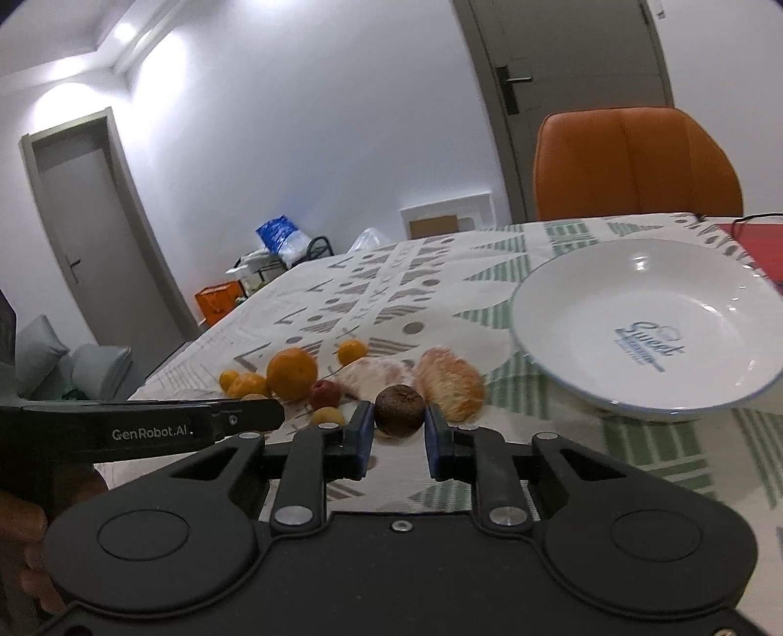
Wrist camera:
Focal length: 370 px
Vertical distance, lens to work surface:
16.2 cm
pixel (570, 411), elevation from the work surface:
0.0 cm
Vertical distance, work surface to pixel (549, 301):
2.2 cm
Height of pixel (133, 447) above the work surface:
10.3 cm
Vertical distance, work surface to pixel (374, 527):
10.8 cm
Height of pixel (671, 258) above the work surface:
3.0 cm
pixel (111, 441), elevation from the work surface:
11.1 cm
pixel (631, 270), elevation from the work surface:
2.1 cm
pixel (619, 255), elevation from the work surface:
3.1 cm
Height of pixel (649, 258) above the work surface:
2.8 cm
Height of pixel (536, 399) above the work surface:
0.0 cm
